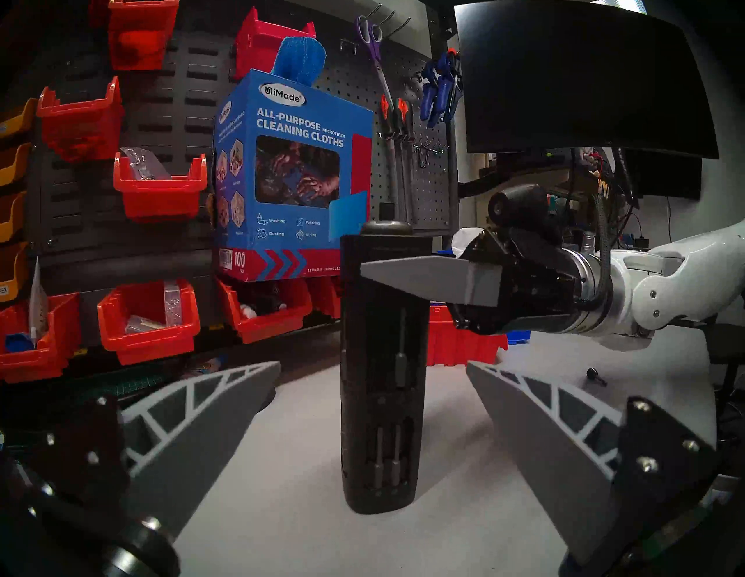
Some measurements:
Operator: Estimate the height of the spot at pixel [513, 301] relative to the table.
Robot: It's 15.6 centimetres up.
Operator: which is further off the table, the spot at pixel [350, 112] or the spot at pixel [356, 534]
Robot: The spot at pixel [350, 112] is higher.
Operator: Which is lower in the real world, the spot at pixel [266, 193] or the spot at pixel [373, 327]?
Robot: The spot at pixel [373, 327] is lower.
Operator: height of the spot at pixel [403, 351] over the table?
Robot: Its height is 12.8 centimetres.
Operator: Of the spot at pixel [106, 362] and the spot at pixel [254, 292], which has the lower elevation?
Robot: The spot at pixel [106, 362] is lower.
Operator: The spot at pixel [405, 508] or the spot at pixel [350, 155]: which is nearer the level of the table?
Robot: The spot at pixel [405, 508] is lower.
